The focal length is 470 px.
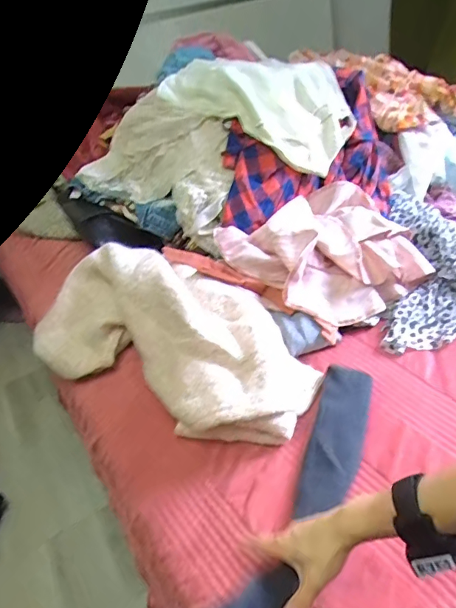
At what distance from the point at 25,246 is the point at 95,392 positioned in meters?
0.553

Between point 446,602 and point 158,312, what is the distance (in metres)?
0.566

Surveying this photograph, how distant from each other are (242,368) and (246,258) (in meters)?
0.258

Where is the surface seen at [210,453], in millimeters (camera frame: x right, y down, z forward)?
(-26, 227, 706)

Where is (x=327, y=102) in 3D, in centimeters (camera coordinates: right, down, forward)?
(22.4, -45.2, 104.3)

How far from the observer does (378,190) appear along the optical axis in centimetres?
104.2

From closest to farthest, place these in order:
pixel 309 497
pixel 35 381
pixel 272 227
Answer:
pixel 309 497 → pixel 272 227 → pixel 35 381

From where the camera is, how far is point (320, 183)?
1.034 metres

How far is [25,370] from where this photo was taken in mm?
1488

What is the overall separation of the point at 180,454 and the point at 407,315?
47.7 cm

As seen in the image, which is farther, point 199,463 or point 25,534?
point 25,534

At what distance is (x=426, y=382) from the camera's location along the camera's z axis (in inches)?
30.16

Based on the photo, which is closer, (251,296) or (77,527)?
(251,296)

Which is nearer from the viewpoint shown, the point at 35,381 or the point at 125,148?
the point at 125,148

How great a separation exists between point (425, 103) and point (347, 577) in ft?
3.391

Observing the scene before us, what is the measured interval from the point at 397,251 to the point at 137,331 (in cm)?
51.4

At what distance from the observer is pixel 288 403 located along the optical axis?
2.322 feet

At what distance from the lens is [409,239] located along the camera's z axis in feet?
2.978

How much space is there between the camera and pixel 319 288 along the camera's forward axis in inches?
34.26

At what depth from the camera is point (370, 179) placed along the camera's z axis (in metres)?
1.047

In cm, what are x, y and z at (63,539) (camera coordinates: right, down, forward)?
(-37.1, 52.9, 104.9)

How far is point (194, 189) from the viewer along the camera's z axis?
98.6cm

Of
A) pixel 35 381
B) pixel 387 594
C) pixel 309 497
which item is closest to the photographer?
pixel 387 594
